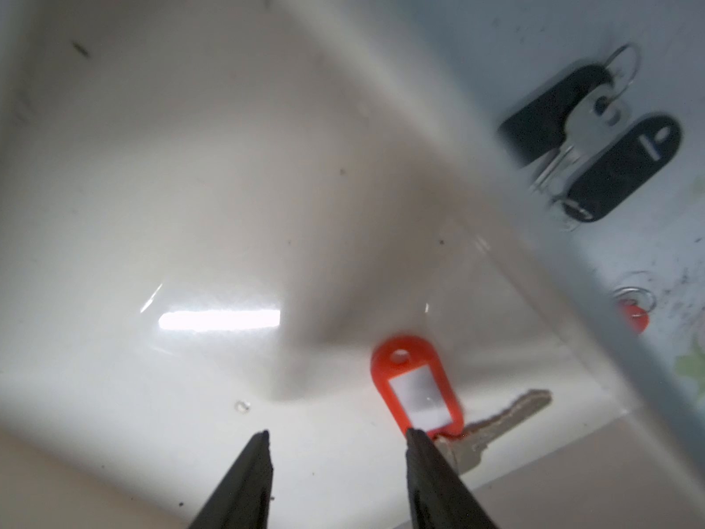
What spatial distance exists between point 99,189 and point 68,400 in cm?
7.4

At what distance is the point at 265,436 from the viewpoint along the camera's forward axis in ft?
0.27

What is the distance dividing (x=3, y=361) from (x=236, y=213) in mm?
95

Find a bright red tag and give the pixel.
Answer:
[416,384]

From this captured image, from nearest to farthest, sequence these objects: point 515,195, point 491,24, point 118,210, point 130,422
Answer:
point 118,210
point 130,422
point 491,24
point 515,195

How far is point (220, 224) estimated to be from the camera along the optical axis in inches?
3.61

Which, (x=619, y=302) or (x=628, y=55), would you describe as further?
(x=619, y=302)

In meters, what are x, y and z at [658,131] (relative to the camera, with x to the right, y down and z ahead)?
(0.129, -0.053, 0.138)

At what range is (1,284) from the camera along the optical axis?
8.5cm

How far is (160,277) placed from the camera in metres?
0.09

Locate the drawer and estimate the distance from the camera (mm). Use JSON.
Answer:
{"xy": [178, 183], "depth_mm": 86}

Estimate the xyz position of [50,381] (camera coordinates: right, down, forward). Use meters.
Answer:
(-0.106, 0.038, 0.095)

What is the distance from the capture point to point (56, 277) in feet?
0.28

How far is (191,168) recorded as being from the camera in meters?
0.09

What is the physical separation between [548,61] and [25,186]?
18.8 cm

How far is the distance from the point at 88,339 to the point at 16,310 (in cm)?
2.3

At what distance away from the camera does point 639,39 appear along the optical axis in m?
0.13

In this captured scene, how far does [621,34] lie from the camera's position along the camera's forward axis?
0.417ft

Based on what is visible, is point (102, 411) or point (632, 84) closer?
point (102, 411)
